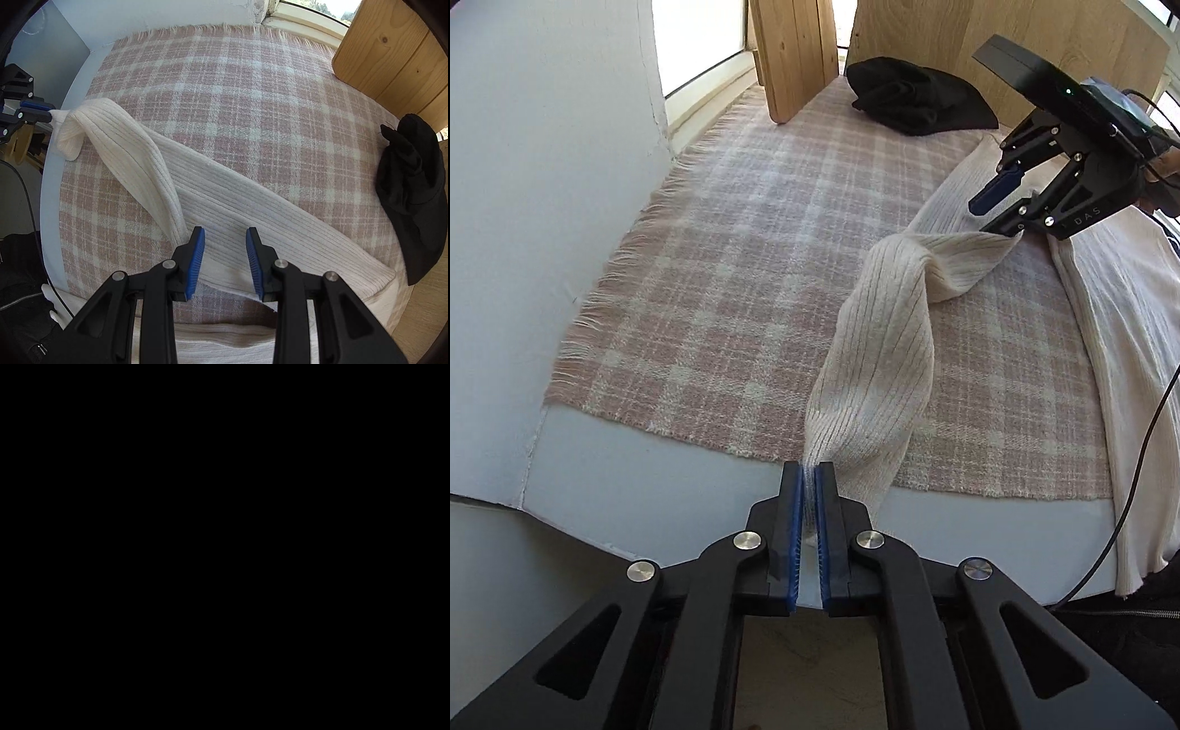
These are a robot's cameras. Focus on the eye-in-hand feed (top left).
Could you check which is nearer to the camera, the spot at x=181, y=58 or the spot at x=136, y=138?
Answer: It's the spot at x=136, y=138.
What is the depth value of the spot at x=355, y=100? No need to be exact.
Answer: I'd say 5 inches.
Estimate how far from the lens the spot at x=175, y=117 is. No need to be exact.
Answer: Maybe 5 inches.
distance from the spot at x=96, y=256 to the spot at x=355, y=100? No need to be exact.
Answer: My estimate is 13 inches.
